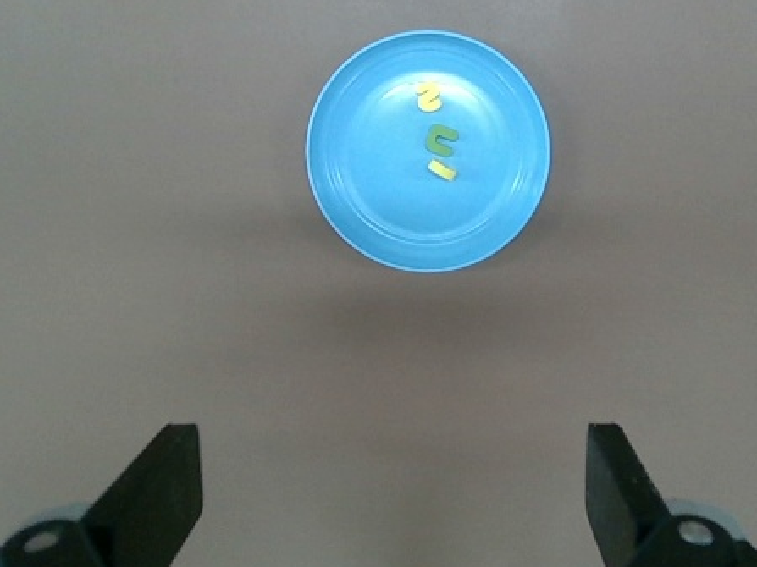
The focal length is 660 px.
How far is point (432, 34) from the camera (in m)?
0.52
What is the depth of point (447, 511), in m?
0.61
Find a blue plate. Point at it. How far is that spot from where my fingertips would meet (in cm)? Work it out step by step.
Where the fingertips would meet: at (395, 438), depth: about 16.4 cm
Blue plate: at (378, 202), depth: about 55.3 cm
Forward = object depth - fingertip depth = 55.3 - 16.4 = 38.9 cm
Right of the fingertips: about -3.9 cm
Down from the fingertips: about -5.2 cm
Straight-line distance = sqrt(forward^2 + right^2 + down^2) = sqrt(38.9^2 + (-3.9)^2 + (-5.2)^2) = 39.4 cm
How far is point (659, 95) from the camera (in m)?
0.55
